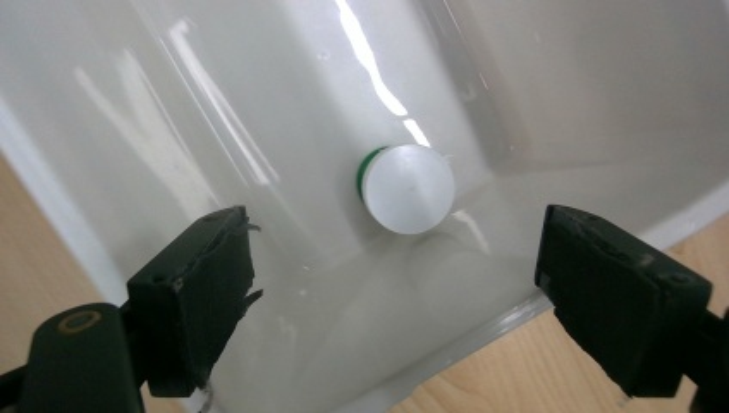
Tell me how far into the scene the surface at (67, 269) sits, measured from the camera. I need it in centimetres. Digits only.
20.9
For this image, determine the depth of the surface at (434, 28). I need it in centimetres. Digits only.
20.8
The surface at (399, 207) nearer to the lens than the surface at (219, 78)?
yes
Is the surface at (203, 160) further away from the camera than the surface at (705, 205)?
yes
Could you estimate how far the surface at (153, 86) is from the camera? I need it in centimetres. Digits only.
20.0
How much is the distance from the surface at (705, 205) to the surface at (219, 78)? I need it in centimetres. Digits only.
21.4
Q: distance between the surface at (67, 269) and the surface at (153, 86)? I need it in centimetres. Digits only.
11.4
